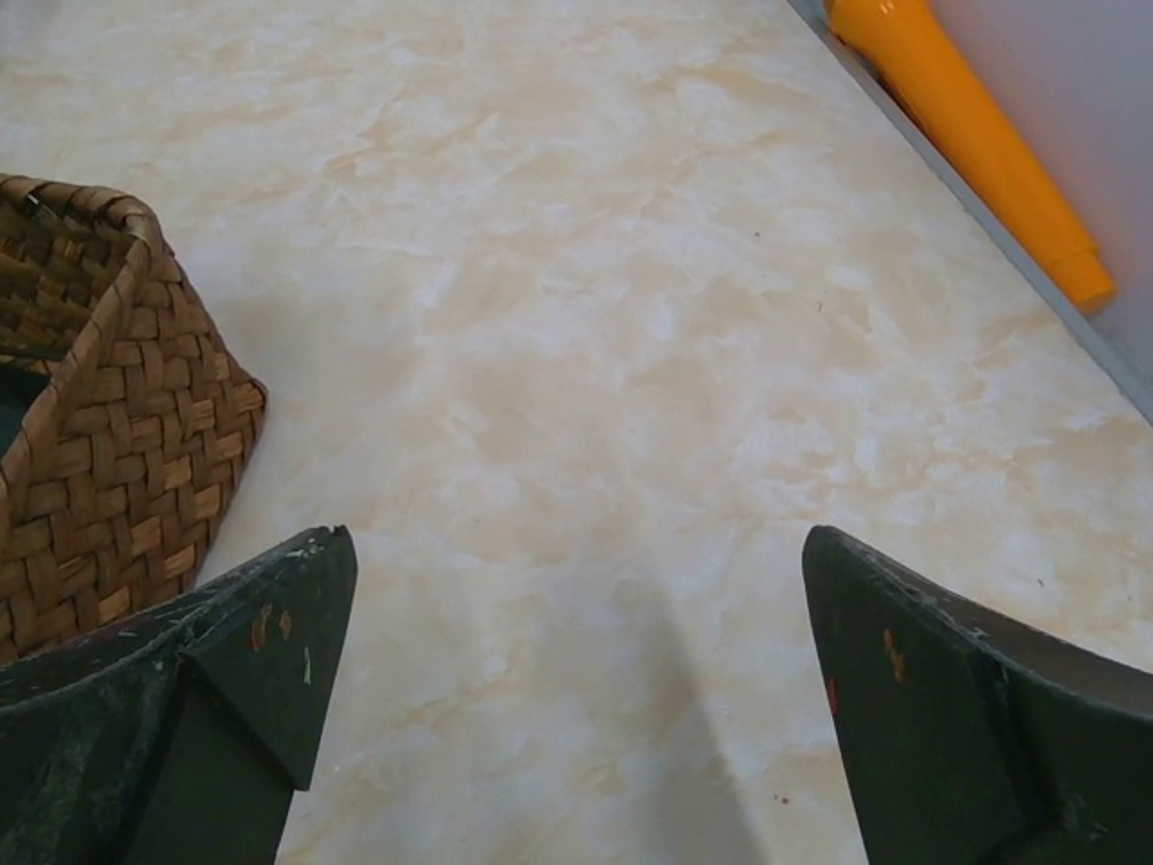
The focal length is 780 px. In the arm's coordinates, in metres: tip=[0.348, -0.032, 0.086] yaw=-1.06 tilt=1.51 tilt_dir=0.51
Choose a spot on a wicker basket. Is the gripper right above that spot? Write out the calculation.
Wicker basket: pixel (18, 265)
Going straight down, the gripper lands at: (575, 679)
Error right in the picture ≈ -0.155 m
Error up in the picture ≈ 0.094 m
Picture right, in the arm's axes = (cos(yaw), sin(yaw)) = (cos(-1.06), sin(-1.06)) = (0.489, -0.872)
Picture up, in the arm's axes = (-sin(yaw), cos(yaw)) = (0.872, 0.489)
Move = error right · picture right + error up · picture up = -0.155 · (0.489, -0.872) + 0.094 · (0.872, 0.489) = (0.006, 0.181) m
Target = tip + move = (0.348, -0.032) + (0.006, 0.181) = (0.354, 0.149) m
Distance to move = √(0.006² + 0.181²) = 0.181 m
Lined up (within 0.02 m)? 0.181 ≥ 0.02, so no
